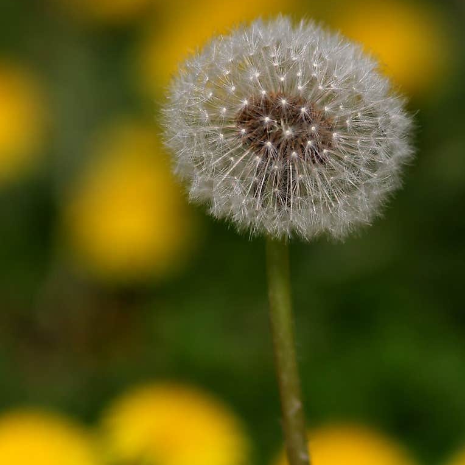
Judging from the image, the brown seed center at pixel column 285, row 128 is about 18 mm long.
The estimated depth of the brown seed center at pixel column 285, row 128 from the camera is 257 mm.
From the image, the width of the dandelion seed at pixel column 287, row 131 is estimated at 44 mm.
Measured point to point, the brown seed center at pixel column 285, row 128 and the green stem at pixel column 302, row 451 are 59 mm apart.
